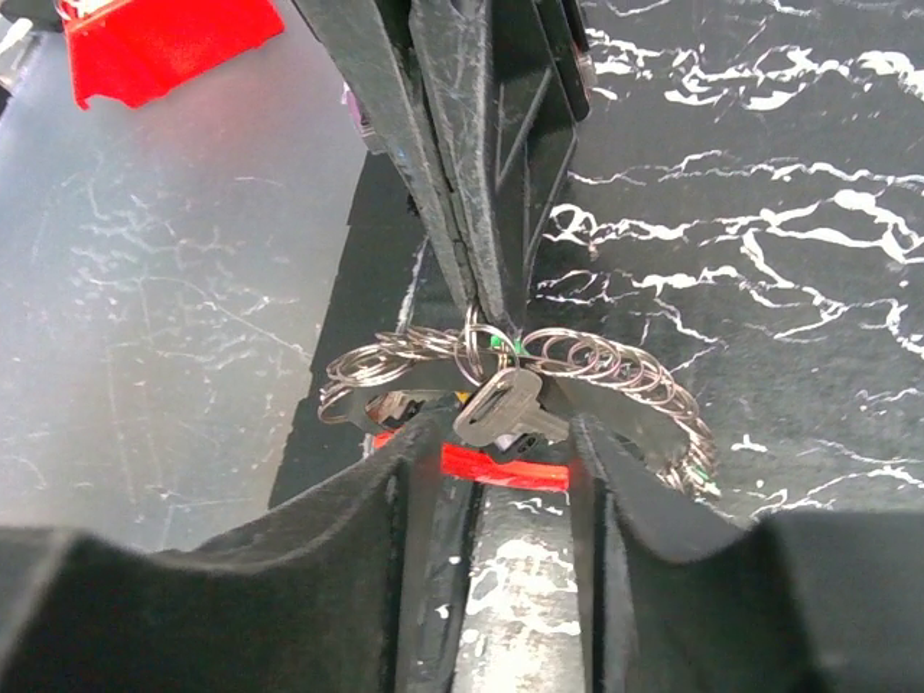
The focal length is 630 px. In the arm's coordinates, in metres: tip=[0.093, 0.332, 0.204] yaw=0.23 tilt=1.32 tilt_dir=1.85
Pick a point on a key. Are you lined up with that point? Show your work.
Key: at (500, 425)
Going straight down, the gripper lands at: (587, 543)
Error right in the image ≈ -0.005 m
Error up in the image ≈ 0.007 m
Image right, in the arm's axes = (cos(yaw), sin(yaw)) = (cos(0.23), sin(0.23)) = (0.974, 0.228)
Image up, in the arm's axes = (-sin(yaw), cos(yaw)) = (-0.228, 0.974)
Move = error right × image right + error up × image up = -0.005 × (0.974, 0.228) + 0.007 × (-0.228, 0.974) = (-0.006, 0.006) m
Goal = tip + move = (0.093, 0.332) + (-0.006, 0.006) = (0.087, 0.338) m
Length of the move = √((-0.006)² + 0.006²) = 0.008 m
Lined up (within 0.02 m)? 0.008 < 0.02, so yes
